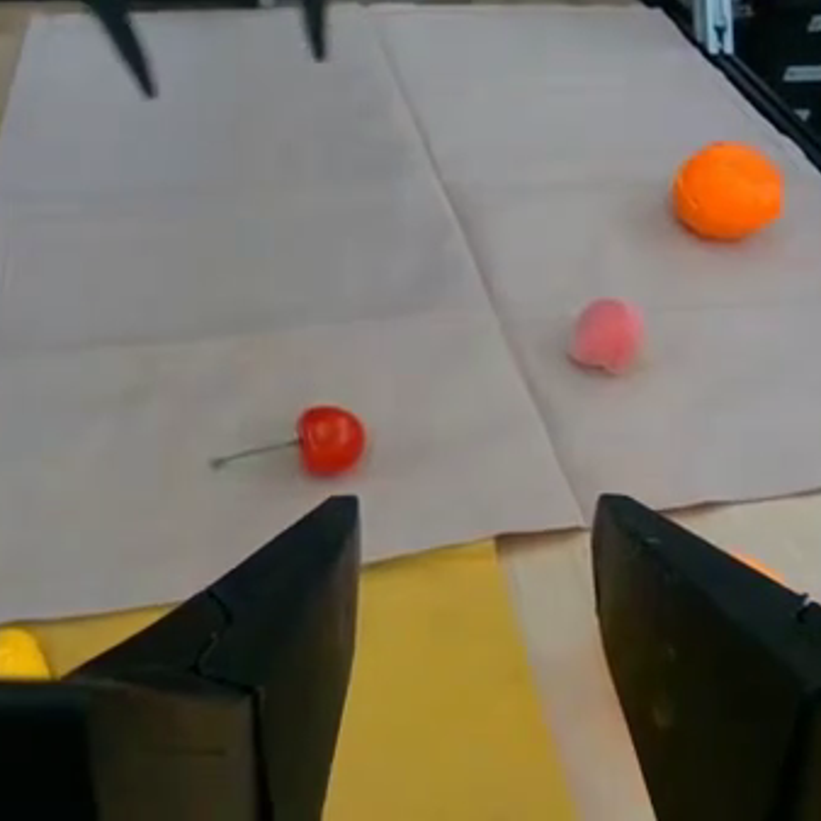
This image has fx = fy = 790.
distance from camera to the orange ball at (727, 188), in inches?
15.3

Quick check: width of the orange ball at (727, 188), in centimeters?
4.9

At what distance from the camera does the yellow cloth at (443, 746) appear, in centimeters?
22.8

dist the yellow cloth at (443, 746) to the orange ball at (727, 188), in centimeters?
30.0

